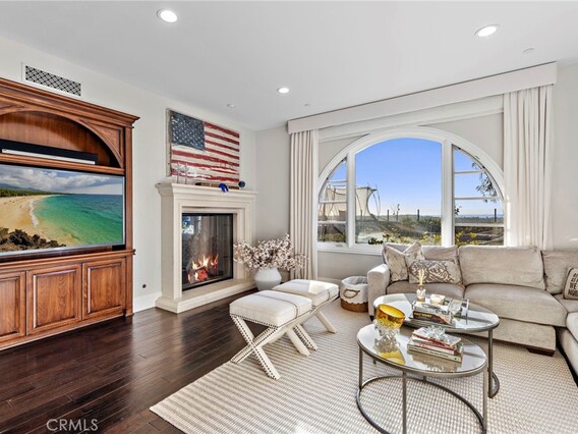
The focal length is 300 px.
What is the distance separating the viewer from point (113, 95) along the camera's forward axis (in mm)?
3600

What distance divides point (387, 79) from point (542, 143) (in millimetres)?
1907

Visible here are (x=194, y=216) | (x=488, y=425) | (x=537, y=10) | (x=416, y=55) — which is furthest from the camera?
(x=194, y=216)

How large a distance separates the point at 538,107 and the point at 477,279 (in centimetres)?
210

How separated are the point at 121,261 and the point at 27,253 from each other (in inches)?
35.9

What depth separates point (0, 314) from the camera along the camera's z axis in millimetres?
2612

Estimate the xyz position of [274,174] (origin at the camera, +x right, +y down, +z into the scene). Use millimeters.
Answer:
(-287, -791, 5649)

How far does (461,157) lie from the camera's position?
4.24m

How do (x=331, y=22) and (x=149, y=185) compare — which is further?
(x=149, y=185)

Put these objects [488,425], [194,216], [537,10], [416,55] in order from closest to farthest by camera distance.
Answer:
[488,425] < [537,10] < [416,55] < [194,216]

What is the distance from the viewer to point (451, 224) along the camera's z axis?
4.26m

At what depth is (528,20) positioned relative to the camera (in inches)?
105

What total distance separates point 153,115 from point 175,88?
511mm

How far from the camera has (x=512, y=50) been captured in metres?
3.16

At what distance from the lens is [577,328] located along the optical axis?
2.43 m

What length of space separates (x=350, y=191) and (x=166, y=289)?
3.19 metres

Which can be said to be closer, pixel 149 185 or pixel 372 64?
pixel 372 64

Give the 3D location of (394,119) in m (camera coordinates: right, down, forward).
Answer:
(1.54, -1.43, 4.54)

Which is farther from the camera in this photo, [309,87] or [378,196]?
[378,196]

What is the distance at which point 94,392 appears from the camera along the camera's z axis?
81.8 inches

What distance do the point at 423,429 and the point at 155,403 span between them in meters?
1.70

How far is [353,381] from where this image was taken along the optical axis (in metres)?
2.32

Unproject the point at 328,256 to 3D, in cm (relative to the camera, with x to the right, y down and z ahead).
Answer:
(65, 66, 515)
